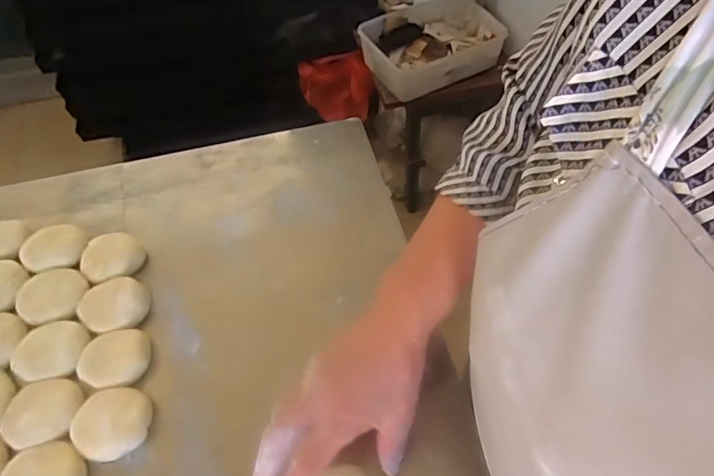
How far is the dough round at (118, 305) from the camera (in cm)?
50.4
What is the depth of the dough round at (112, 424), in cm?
44.4
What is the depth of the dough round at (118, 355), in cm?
47.5
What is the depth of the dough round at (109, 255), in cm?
53.4
